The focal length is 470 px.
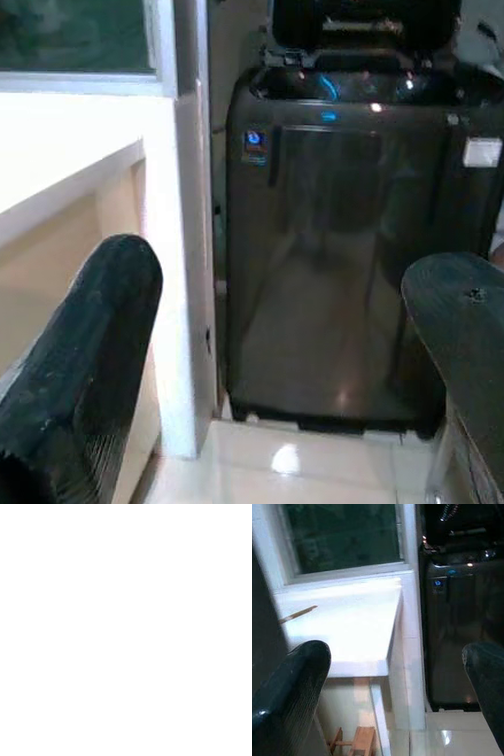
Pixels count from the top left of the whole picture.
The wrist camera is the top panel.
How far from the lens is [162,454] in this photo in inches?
44.84

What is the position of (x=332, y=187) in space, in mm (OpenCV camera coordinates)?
(159, -128, 923)

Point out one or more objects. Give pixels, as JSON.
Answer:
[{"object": "dark glossy top-loading washing machine", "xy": [370, 240]}]

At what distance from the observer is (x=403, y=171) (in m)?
0.889

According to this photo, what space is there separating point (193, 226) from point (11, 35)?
0.525 m

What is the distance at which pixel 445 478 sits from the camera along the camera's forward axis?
1068mm

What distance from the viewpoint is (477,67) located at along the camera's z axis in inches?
35.71

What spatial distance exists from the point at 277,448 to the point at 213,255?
1.716 feet

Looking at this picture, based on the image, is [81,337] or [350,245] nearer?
[81,337]

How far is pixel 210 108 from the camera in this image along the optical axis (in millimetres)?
868

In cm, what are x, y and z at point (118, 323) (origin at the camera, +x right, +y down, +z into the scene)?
(-2.1, 1.1, 7.4)

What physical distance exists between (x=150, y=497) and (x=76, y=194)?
29.48 inches

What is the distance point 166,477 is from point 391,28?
3.540ft

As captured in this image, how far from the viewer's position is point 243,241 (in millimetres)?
1005

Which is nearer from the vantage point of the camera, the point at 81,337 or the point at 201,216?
the point at 81,337

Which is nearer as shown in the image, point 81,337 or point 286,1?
point 81,337

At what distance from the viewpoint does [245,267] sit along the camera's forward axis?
1.033 m

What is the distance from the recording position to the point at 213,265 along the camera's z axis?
1.007m
